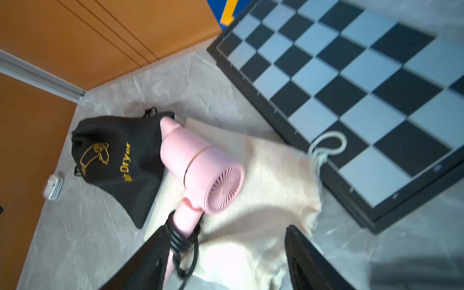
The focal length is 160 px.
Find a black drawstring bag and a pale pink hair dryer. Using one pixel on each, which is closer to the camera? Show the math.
Black drawstring bag: at (116, 144), depth ≈ 27.3 cm
Pale pink hair dryer: at (210, 173), depth ≈ 17.4 cm
Depths: 17.4 < 27.3
Answer: pale pink hair dryer
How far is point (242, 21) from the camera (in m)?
0.270
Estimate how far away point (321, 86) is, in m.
0.184
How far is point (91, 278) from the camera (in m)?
0.317
